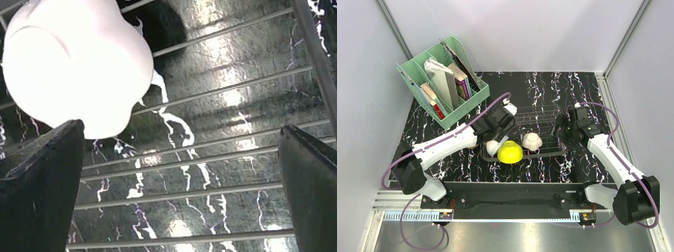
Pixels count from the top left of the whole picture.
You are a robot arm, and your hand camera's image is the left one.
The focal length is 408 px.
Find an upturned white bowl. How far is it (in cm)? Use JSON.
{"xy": [77, 57], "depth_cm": 21.0}
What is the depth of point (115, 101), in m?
0.219
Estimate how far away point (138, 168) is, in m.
0.305
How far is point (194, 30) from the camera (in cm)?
24.5
